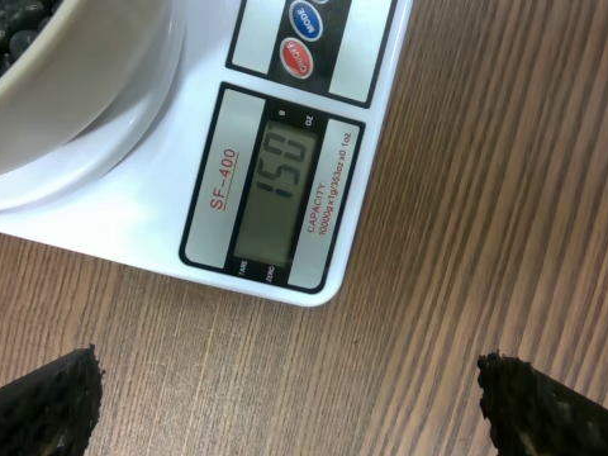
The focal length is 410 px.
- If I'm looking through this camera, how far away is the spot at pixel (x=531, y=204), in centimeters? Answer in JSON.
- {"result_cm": 17.3}
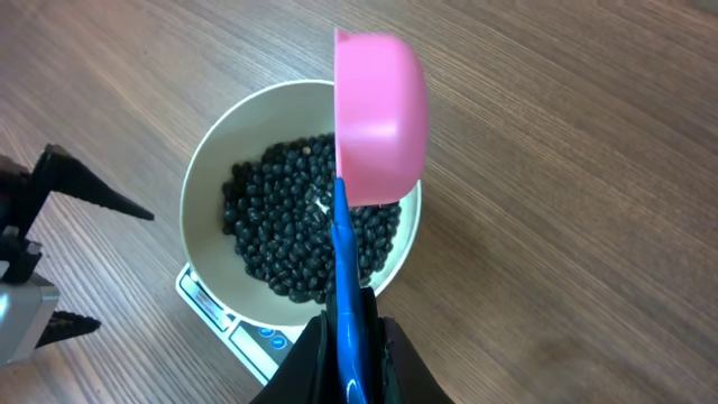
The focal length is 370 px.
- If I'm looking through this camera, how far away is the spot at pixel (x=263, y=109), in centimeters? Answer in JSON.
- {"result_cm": 27.5}
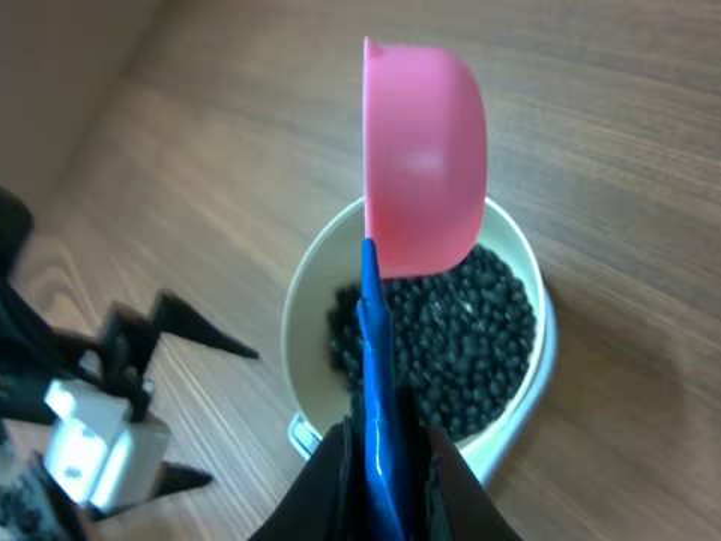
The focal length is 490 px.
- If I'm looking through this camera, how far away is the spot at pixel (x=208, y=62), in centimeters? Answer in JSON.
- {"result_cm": 68.5}
